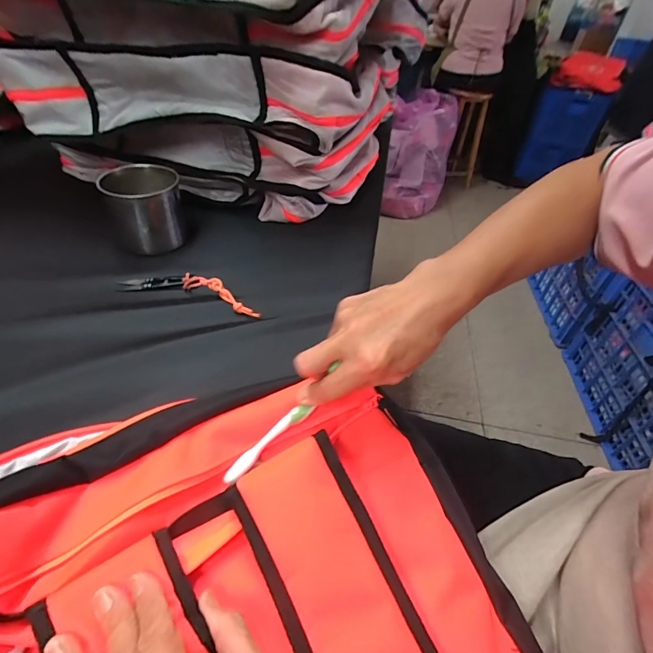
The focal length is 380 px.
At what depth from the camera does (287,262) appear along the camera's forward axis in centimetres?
56.1

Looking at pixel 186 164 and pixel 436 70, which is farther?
pixel 436 70

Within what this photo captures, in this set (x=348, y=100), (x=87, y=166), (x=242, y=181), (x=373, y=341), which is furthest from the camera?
(x=87, y=166)

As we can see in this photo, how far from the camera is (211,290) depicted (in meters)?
0.484

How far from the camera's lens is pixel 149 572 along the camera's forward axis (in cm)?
24.8

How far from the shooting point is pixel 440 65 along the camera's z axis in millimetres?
2382

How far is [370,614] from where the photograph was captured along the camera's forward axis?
0.241 metres

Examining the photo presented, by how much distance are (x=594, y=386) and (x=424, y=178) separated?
1.495 m

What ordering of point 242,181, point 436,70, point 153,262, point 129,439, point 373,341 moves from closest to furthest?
1. point 373,341
2. point 129,439
3. point 153,262
4. point 242,181
5. point 436,70

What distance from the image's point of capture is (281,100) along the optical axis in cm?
50.4

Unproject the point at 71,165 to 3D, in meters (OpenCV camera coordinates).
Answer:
(-0.458, -0.289, 0.683)

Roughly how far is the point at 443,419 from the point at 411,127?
5.884ft

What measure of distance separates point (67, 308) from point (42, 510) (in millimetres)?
277

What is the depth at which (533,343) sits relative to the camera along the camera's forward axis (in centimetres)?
154.3

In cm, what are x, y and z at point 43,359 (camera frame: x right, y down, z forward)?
(-29.9, 3.6, 40.1)

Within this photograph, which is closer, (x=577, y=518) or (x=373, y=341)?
(x=373, y=341)

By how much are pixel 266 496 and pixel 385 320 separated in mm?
151

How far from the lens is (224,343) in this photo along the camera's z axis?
439mm

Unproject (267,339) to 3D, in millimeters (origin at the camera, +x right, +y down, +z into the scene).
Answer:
(-70, 16, 450)

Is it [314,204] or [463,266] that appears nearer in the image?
[463,266]

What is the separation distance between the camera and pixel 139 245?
0.543 m

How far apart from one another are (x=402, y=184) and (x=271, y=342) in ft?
6.677

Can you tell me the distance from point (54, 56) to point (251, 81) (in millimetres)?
255
